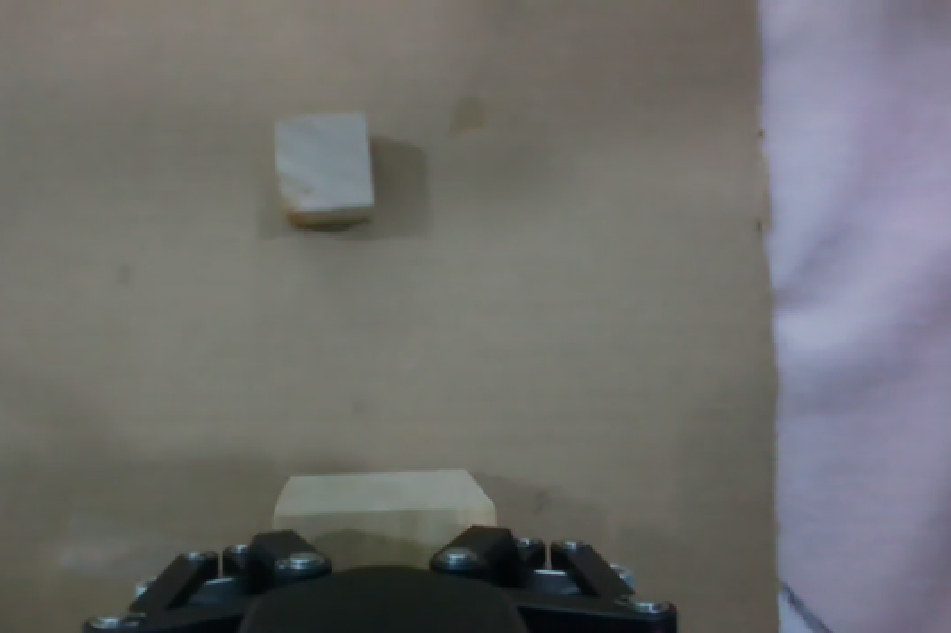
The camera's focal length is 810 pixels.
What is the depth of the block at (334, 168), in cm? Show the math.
True size ≈ 3.0 cm
Endpoints: (277, 174), (371, 165)
Apparent size = √((371 − 277)² + (174 − 165)²) = 94 px
Distance = focal length × true size ÷ apparent size = 810 × 3.0 ÷ 94 = 25.9 cm
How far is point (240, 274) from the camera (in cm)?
28.3
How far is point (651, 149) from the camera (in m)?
0.288
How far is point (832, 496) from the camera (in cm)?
28.8
